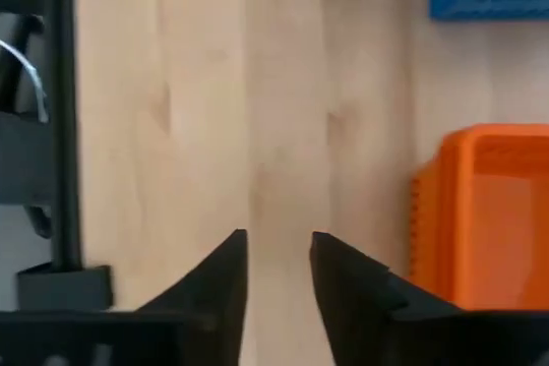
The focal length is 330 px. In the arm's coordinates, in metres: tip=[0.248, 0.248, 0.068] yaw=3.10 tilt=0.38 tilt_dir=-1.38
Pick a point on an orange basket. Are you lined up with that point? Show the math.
Orange basket: pixel (494, 223)
Going straight down, the gripper lands at: (283, 218)
Error right in the picture ≈ 0.117 m
Error up in the picture ≈ -0.002 m
Picture right, in the arm's axes = (cos(yaw), sin(yaw)) = (cos(3.10), sin(3.10)) = (-0.999, 0.042)
Picture up, in the arm's axes = (-sin(yaw), cos(yaw)) = (-0.042, -0.999)
Move = error right * picture right + error up * picture up = 0.117 * (-0.999, 0.042) + (-0.002) * (-0.042, -0.999) = (-0.117, 0.007) m
New position = tip + move = (0.248, 0.248) + (-0.117, 0.007) = (0.131, 0.255) m
Distance to move = sqrt((-0.117)^2 + 0.007^2) = 0.117 m
Lined up (within 0.02 m)? 0.117 >= 0.02, so no
